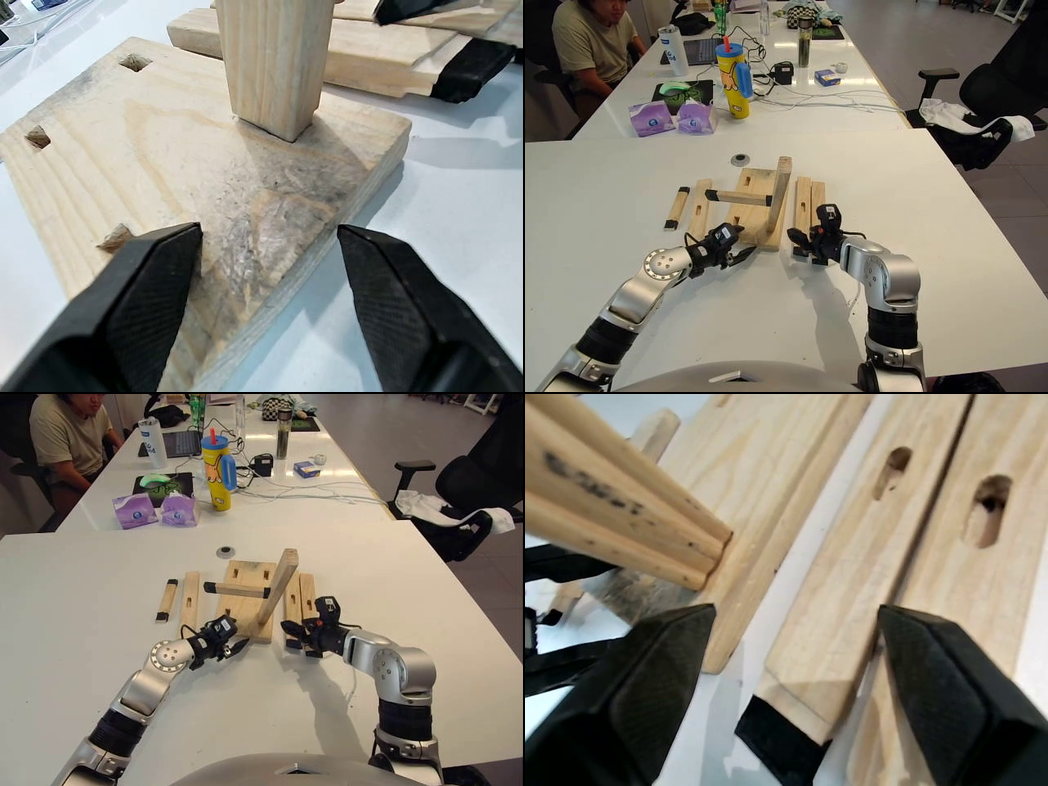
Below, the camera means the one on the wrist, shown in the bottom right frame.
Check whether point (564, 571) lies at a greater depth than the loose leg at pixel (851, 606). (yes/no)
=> Yes
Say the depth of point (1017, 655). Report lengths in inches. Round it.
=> 3 inches
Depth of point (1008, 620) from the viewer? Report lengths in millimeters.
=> 86 millimeters
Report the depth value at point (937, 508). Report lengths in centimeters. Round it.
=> 11 centimeters
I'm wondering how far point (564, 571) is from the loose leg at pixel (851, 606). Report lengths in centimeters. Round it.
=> 19 centimeters
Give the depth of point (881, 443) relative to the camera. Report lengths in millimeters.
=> 136 millimeters
